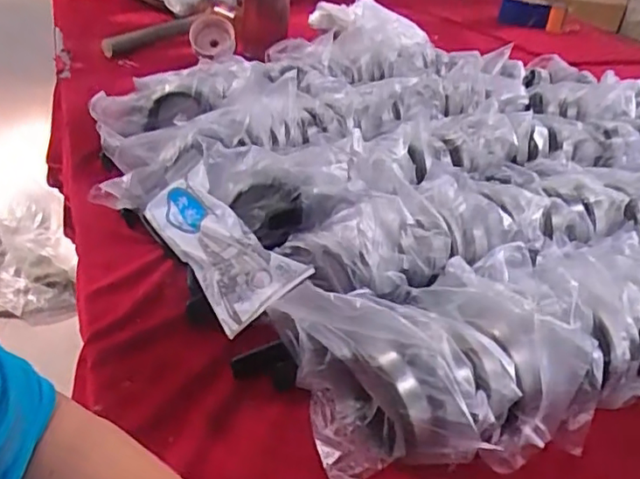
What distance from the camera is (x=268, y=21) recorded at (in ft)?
3.589

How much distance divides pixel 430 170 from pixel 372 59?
35.3 cm

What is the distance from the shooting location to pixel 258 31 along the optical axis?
3.700 feet

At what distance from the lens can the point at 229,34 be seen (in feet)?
3.079

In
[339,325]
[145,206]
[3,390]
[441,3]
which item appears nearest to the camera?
[3,390]

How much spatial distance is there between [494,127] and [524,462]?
0.394 m

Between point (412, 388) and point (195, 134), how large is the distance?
1.025 feet

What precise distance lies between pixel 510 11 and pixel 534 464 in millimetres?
1176

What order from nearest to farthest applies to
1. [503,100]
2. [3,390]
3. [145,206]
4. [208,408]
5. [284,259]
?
[3,390], [208,408], [284,259], [145,206], [503,100]

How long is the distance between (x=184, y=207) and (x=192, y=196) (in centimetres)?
1.4

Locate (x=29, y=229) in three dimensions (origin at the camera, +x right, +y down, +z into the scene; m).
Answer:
(-0.711, -0.025, 1.418)

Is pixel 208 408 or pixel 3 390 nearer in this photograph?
pixel 3 390

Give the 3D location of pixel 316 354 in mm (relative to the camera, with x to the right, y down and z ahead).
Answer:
(-3, 73, 369)

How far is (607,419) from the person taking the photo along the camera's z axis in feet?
1.367

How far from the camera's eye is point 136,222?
1.797 feet

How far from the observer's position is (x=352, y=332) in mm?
348

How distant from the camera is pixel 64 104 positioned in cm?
80.8

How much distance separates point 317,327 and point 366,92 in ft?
1.403

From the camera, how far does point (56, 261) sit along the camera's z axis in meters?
1.488

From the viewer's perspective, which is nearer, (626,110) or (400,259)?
(400,259)

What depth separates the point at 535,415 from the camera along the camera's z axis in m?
0.362

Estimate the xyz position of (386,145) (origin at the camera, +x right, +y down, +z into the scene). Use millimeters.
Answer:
(69, -97, 602)

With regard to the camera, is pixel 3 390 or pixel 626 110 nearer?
pixel 3 390
